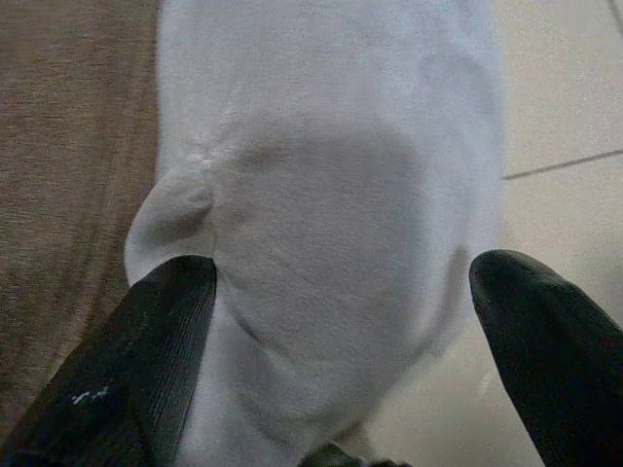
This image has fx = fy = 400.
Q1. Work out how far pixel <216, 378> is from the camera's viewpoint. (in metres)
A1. Looks like 0.09 metres.

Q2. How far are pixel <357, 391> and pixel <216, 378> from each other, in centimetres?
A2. Looks like 4 centimetres.

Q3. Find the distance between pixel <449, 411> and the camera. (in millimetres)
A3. 427 millimetres.

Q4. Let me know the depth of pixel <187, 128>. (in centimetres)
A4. Approximately 10 centimetres.

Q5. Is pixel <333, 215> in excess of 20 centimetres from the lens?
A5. No.

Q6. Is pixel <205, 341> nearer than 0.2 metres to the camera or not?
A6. Yes.

